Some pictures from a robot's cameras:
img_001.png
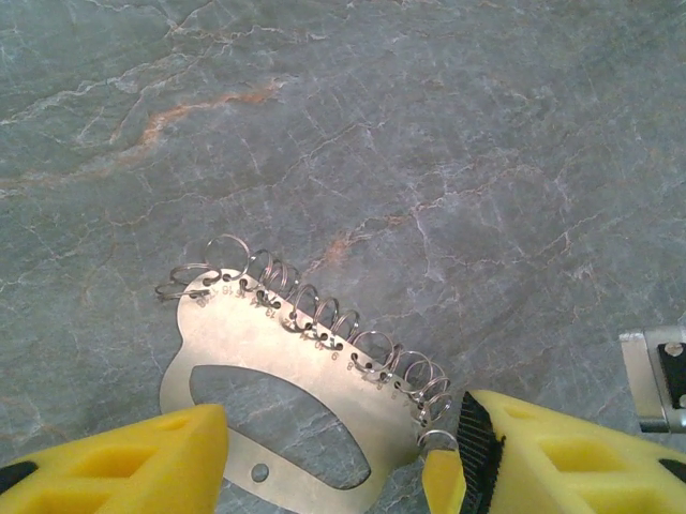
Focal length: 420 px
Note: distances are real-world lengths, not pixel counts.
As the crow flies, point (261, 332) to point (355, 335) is 5.2 cm.
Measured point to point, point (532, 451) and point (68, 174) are 21.0 cm apart.
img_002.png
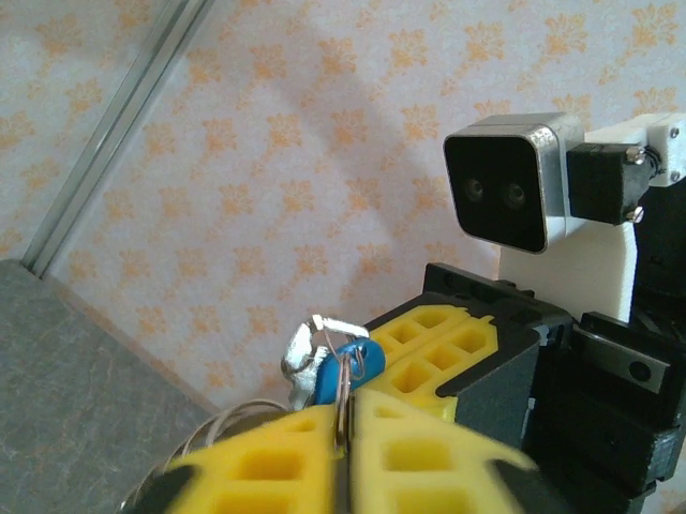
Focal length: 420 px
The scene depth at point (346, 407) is 8.4 cm.
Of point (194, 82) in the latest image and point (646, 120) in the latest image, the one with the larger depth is point (194, 82) in the latest image.
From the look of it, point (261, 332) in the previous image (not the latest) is 20.9 cm from the camera.
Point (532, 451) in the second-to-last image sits 6.4 cm from the camera.
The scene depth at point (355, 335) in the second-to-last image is 23.0 cm.
